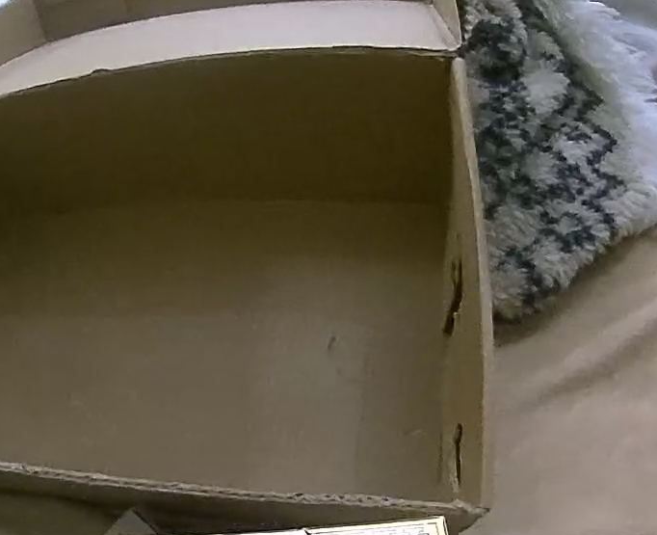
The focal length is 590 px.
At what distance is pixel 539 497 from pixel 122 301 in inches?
8.49

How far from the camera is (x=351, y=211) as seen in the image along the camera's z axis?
0.301 metres

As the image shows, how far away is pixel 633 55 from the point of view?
0.325 m

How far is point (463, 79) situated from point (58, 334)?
226 mm

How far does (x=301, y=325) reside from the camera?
26.7cm

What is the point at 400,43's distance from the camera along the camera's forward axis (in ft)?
0.755

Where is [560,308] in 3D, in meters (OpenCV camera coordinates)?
(0.109, 0.013, 0.266)

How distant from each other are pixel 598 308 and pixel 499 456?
0.091 metres

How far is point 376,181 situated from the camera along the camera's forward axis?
0.290 meters

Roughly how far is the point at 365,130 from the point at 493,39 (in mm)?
119

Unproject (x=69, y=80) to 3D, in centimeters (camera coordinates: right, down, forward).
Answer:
(-10.8, -9.1, 24.0)

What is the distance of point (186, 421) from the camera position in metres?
0.246

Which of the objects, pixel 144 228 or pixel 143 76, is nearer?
pixel 143 76

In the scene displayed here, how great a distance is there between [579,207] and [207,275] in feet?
0.615

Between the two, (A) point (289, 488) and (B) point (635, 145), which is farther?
(B) point (635, 145)

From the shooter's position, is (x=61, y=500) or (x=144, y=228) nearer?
(x=61, y=500)

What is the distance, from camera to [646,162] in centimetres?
29.9

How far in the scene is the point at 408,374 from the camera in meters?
0.248

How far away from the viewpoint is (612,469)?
0.219 meters

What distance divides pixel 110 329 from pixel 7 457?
82 mm

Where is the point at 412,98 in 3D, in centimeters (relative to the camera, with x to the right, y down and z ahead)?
(3.7, -7.2, 24.2)
